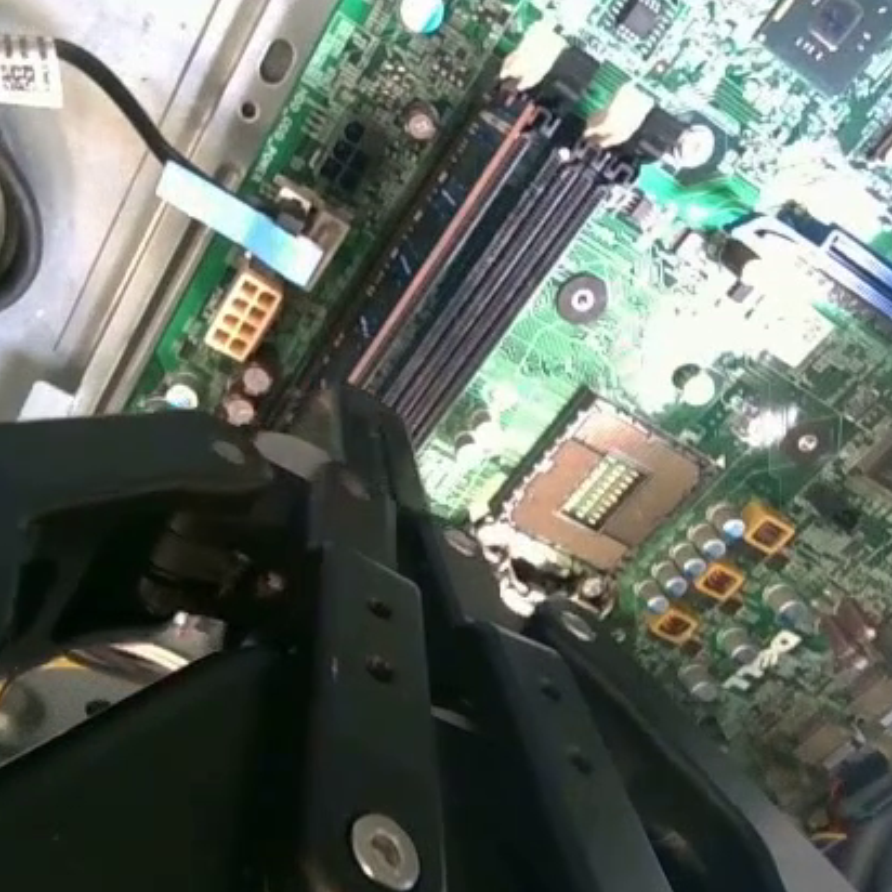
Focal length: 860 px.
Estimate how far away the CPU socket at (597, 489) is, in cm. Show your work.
Actual size ≈ 4.1 cm
Endpoints: (552, 546), (649, 427)
Size in pixels = √((649 − 552)² + (546 − 427)²) = 154 px
Distance from the camera = focal length × actual size ÷ size in pixels = 860 × 4.1 ÷ 154 = 22.9 cm
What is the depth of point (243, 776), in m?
0.073
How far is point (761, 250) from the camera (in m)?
0.185
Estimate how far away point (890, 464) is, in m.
0.222
